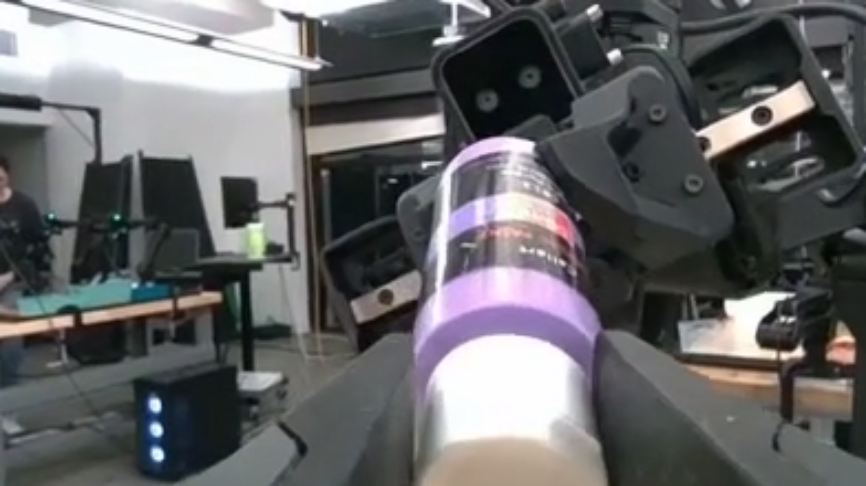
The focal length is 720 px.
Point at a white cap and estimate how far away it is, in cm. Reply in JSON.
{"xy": [511, 467], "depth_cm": 9.1}
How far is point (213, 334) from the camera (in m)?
4.24
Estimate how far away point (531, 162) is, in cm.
16.0
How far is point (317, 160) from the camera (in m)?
5.97
